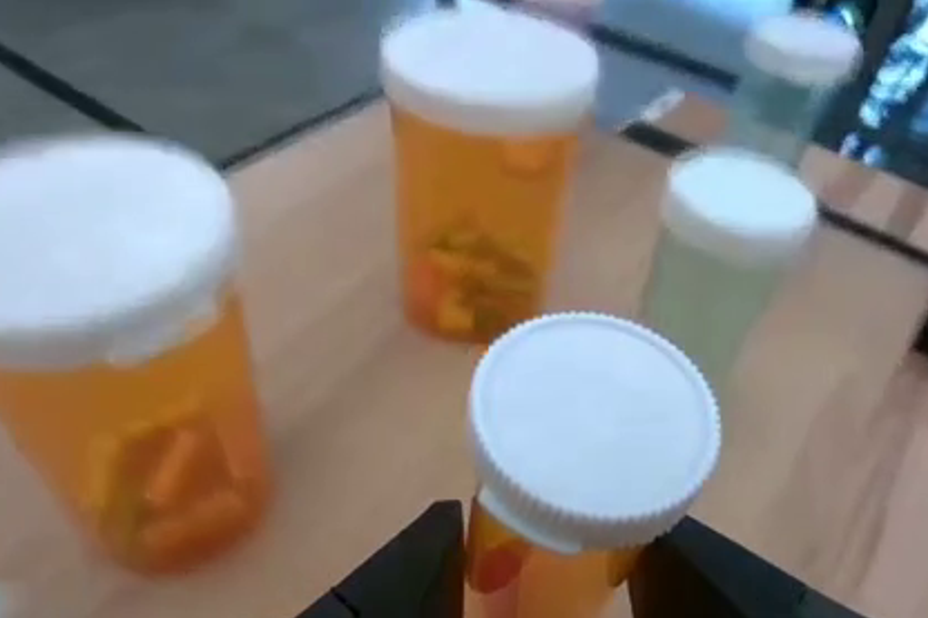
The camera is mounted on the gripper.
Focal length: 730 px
Question: Which way should the wrist shift in the image, left or right, to go from hovering above the white round cap located at [592, 398] to hovering above the orange medicine bottle located at [56, 250]?
Answer: left

Question: If the box drawn around the pale green bottle located at [741, 206] is expanded until it covers the white round cap located at [592, 398] too, which vertical edge of the box stays where it was, the left or right one?
Answer: right

Question: Suppose wrapping paper unrolled sideways across the frame reached the pale green bottle located at [741, 206] first and the orange medicine bottle located at [56, 250] second. Which edge, right or left, did it start at?
Answer: right

Question: Does the pale green bottle located at [741, 206] fail to be nearer the camera than the white round cap located at [592, 398]?
Answer: yes

Question: Suppose a sound pulse were emitted from the camera. Which would it hit later, the pale green bottle located at [741, 206] or the white round cap located at [592, 398]?
Answer: the pale green bottle

